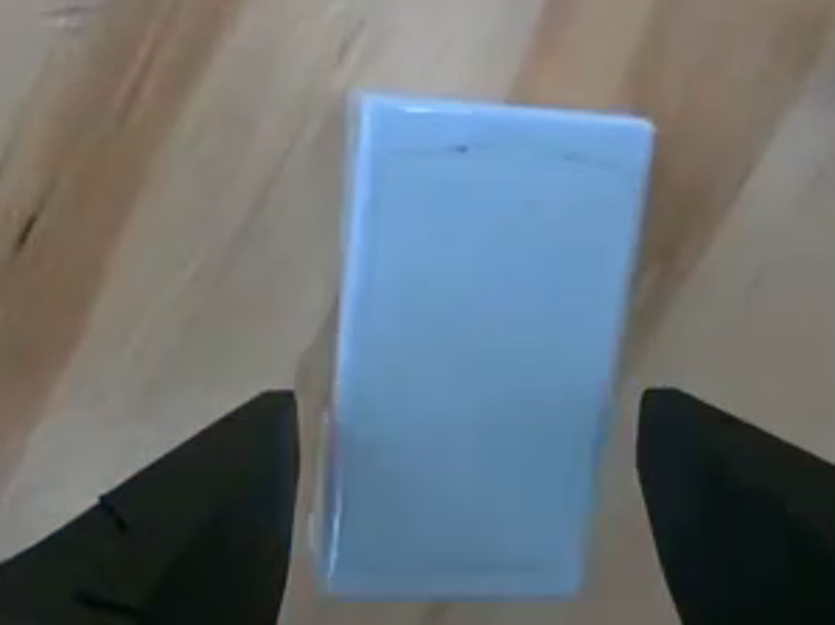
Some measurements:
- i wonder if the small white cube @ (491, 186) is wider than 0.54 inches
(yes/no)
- yes
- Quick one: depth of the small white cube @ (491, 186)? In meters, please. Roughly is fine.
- Its depth is about 0.10 meters.
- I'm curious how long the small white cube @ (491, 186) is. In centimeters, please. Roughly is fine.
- It's 6 centimeters long.
